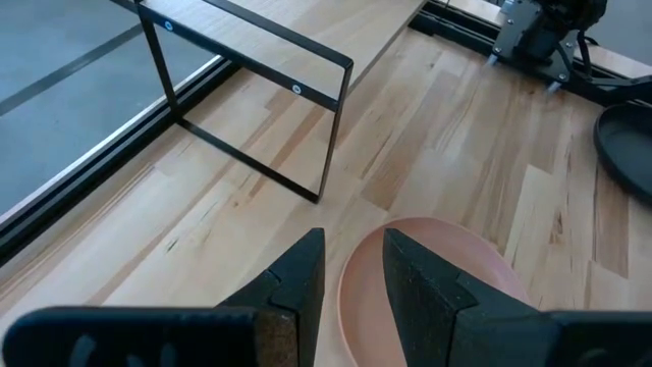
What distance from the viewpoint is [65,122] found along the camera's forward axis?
1.42 m

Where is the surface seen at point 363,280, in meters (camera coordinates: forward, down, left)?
(0.325, 0.093, -0.034)

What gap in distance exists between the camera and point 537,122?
1.610ft

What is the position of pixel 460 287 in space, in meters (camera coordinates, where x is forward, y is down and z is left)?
(0.067, 0.021, -0.027)

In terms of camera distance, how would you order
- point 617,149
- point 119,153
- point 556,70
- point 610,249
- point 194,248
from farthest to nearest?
point 556,70 → point 617,149 → point 610,249 → point 119,153 → point 194,248

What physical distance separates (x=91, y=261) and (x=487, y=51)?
63.3 centimetres

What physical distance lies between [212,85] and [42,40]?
1.91 m

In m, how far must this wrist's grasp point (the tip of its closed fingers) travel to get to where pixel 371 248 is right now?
0.24

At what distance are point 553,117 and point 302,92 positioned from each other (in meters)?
0.44

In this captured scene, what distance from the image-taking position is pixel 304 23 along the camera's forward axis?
29.0cm

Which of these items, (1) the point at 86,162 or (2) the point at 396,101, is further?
(2) the point at 396,101

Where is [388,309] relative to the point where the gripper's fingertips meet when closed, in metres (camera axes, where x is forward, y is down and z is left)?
(0.204, 0.098, -0.048)

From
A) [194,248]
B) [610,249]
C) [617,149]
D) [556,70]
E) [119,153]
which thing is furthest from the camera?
[556,70]

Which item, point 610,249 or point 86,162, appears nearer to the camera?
point 86,162

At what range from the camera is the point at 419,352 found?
7.7cm

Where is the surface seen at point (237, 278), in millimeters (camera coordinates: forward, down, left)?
(313, 87, 86)

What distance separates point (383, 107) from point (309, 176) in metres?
0.16

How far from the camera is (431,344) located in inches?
2.77

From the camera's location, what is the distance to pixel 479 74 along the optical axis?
0.54 metres

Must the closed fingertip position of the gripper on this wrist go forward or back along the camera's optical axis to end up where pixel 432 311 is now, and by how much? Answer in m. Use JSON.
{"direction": "back", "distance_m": 0.040}

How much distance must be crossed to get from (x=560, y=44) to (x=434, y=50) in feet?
0.64

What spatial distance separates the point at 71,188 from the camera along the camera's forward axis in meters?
0.33

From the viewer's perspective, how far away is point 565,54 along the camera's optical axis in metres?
0.52

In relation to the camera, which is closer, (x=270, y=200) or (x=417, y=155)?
(x=270, y=200)

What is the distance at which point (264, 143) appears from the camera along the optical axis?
404mm

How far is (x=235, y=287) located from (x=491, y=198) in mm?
313

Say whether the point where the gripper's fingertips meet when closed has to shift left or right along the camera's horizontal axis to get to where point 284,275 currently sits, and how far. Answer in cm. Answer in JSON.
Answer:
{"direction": "left", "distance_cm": 1.9}
